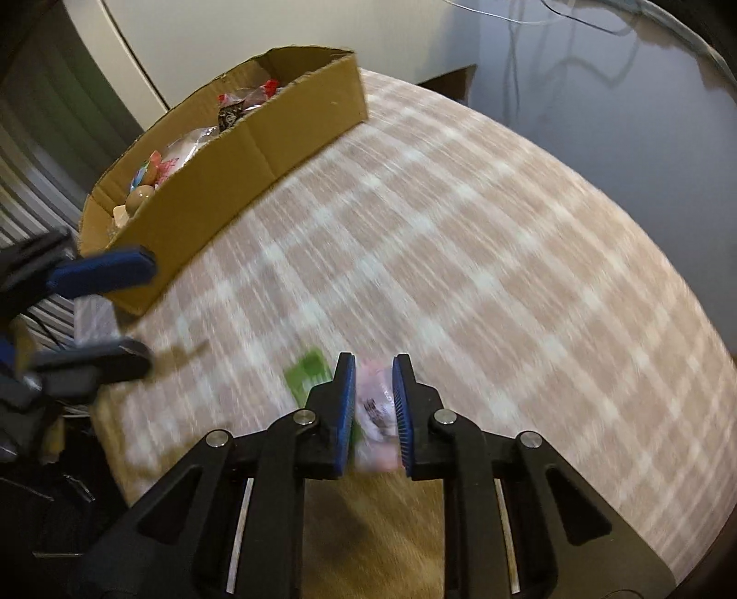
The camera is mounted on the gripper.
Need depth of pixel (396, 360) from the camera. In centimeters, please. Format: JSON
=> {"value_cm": 11.2}
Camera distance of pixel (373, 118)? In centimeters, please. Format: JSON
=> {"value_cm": 20.7}
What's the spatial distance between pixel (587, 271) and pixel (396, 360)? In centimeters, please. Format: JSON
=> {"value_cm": 11.9}
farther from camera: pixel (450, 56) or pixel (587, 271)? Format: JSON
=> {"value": "pixel (450, 56)"}
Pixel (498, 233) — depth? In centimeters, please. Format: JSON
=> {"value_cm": 14.4}
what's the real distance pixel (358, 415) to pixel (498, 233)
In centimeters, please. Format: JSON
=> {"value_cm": 11.9}
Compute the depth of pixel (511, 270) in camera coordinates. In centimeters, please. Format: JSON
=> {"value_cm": 13.4}
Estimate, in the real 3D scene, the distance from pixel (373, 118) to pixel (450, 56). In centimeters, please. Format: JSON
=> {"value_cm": 45.2}
